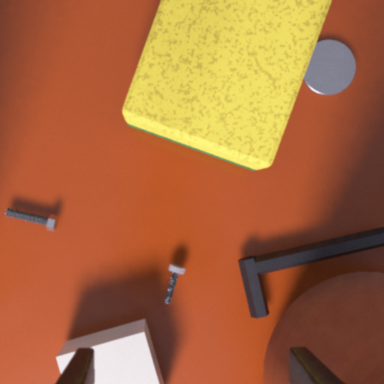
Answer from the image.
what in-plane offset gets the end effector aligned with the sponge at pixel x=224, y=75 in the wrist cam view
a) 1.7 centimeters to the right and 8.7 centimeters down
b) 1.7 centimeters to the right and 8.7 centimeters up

b

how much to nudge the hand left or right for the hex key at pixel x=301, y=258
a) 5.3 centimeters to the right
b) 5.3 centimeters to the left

a

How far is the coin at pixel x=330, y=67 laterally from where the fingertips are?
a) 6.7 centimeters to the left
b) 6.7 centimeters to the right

b

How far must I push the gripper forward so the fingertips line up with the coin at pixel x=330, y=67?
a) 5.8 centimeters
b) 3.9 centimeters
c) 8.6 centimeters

c

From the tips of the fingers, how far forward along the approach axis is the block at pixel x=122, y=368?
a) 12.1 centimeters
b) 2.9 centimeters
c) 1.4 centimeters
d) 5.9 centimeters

d

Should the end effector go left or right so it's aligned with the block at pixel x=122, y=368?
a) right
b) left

b

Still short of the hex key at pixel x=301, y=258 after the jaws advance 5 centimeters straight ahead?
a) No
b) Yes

b

